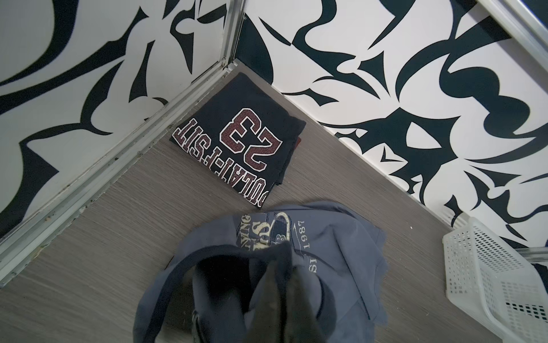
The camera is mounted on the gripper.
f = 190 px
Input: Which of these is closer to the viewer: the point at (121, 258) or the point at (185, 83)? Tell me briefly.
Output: the point at (121, 258)
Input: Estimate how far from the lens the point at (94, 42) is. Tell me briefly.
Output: 0.254 m from the camera.
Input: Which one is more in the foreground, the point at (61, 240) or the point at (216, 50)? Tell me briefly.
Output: The point at (61, 240), it seems.
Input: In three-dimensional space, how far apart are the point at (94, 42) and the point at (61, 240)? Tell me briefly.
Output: 0.266 m or so.
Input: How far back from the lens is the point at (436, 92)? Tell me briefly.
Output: That's 0.464 m.
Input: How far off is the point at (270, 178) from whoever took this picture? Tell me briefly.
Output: 0.419 m or so.
